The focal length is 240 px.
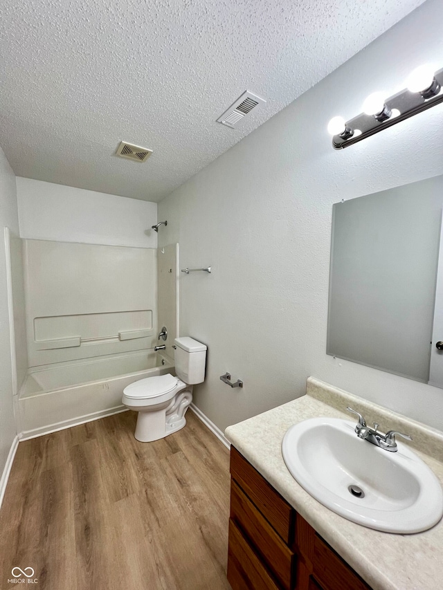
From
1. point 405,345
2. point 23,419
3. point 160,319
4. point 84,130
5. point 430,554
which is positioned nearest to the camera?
point 430,554

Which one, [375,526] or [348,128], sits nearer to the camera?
[375,526]

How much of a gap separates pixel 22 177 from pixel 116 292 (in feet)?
4.87

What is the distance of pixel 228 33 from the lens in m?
0.99

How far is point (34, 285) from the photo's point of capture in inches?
102

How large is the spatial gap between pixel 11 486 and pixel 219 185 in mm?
2616

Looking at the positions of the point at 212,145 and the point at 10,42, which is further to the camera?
the point at 212,145

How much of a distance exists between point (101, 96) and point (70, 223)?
1784 mm

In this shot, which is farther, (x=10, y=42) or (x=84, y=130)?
(x=84, y=130)

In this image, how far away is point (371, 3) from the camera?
0.88 metres

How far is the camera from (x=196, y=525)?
1.39 meters

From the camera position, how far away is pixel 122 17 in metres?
0.93

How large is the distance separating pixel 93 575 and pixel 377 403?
5.06ft

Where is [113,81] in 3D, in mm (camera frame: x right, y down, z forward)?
(-553, -1095, 1248)

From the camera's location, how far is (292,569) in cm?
73

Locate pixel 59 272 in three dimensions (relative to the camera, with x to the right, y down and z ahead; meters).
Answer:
(-1.81, -0.25, 2.71)

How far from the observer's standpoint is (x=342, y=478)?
91 centimetres

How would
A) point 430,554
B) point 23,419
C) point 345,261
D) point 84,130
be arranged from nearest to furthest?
point 430,554 < point 345,261 < point 84,130 < point 23,419

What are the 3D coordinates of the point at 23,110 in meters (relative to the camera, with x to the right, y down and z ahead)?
(-1.18, -1.10, 1.45)

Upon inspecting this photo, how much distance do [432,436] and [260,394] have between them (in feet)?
3.08

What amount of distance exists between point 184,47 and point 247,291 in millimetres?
1289

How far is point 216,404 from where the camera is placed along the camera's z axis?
216 cm

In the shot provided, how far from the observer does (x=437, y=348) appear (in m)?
0.87
